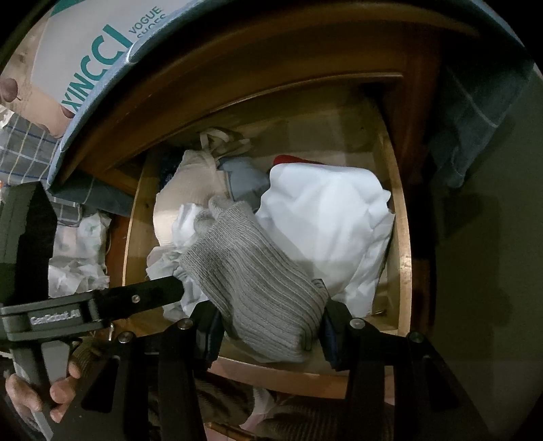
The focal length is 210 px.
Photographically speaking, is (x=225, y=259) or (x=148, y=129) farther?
(x=148, y=129)

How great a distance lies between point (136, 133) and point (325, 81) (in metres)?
0.186

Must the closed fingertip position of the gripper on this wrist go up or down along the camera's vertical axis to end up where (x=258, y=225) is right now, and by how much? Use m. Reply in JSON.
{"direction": "up", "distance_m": 0.039}

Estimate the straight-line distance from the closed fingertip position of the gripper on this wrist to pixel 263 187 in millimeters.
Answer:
136

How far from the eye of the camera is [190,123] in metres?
0.168

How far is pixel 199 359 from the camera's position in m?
0.065

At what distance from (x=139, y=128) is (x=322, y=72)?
17.4cm

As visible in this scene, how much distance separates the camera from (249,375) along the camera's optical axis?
9.7 centimetres

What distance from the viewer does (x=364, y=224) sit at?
0.124 meters

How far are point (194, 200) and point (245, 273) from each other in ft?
0.600

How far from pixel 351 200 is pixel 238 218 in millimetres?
68

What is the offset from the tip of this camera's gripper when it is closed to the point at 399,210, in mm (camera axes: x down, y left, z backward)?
(-52, -101, -14)

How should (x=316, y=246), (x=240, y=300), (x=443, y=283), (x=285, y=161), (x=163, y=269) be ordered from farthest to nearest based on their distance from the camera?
1. (x=443, y=283)
2. (x=285, y=161)
3. (x=163, y=269)
4. (x=316, y=246)
5. (x=240, y=300)

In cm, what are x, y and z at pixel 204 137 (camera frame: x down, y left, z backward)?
(-15.5, 11.1, -31.0)

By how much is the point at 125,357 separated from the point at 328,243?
0.381 feet

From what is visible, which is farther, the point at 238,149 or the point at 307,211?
the point at 238,149

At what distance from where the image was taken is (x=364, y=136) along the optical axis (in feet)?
0.790

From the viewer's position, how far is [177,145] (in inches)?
13.03

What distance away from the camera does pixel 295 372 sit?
0.291ft

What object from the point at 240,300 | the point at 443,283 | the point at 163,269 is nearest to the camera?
the point at 240,300

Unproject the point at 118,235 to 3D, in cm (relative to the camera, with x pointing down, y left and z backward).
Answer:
(2.7, 79.4, -88.3)

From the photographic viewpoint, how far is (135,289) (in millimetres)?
107

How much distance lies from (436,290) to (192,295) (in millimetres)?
387

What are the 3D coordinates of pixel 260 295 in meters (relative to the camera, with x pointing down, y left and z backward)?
(0.028, 0.004, -0.086)

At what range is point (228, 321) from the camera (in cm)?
8.7

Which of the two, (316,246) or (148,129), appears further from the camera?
(148,129)

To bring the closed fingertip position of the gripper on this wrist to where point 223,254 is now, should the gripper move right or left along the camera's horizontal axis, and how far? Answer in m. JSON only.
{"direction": "left", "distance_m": 0.023}
